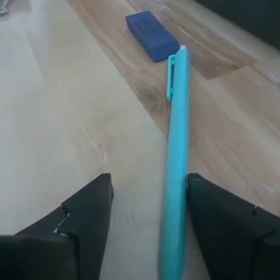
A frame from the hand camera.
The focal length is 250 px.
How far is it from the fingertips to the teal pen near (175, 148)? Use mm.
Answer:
About 42 mm straight-line.
